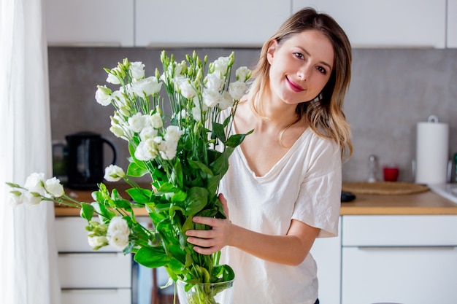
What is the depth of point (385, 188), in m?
3.031
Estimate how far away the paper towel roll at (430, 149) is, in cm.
310.7
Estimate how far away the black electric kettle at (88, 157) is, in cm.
290.0
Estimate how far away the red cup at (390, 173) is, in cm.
320.5
